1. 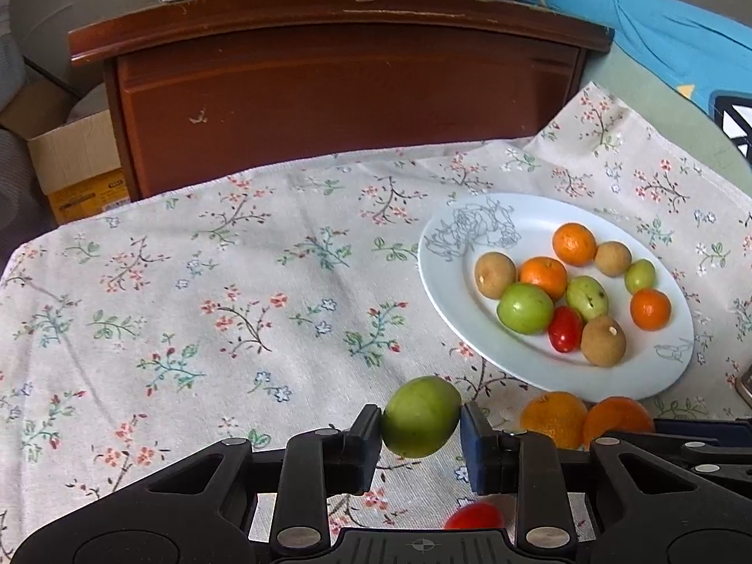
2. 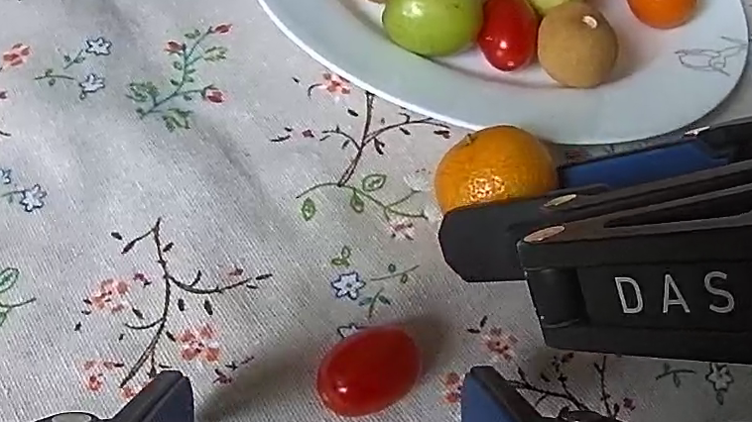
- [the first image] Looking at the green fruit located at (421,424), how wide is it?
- ~0.026 m.
